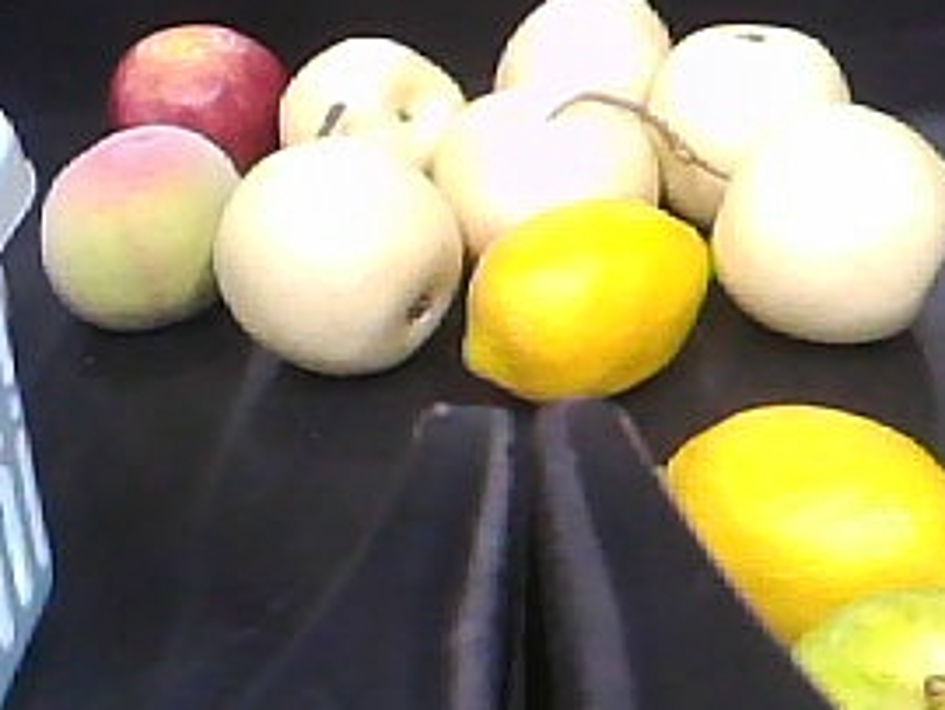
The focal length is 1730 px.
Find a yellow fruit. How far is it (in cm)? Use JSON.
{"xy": [582, 299], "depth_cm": 55.9}
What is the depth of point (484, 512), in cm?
9.9
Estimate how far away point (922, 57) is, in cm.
79.1
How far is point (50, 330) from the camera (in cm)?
66.7
